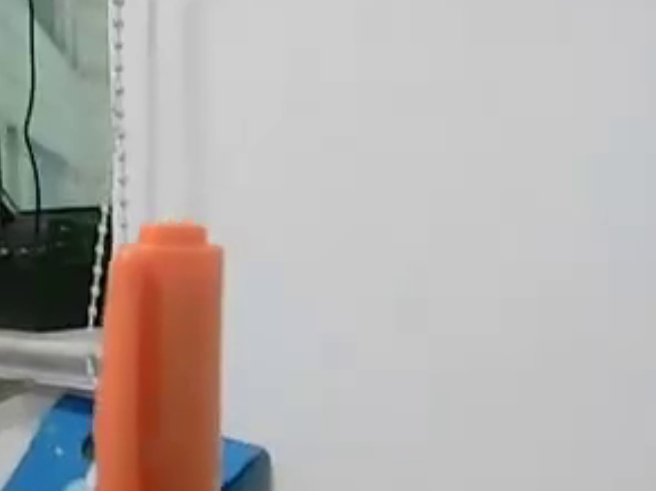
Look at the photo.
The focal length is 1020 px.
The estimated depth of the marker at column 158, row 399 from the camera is 11.7 cm.
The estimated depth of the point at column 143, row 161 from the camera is 61.1 cm.
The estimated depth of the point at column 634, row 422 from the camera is 42.3 cm.
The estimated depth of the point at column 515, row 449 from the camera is 45.3 cm.
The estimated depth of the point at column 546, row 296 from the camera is 44.7 cm.
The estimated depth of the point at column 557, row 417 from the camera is 44.2 cm.
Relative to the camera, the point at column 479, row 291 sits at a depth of 46.6 cm.
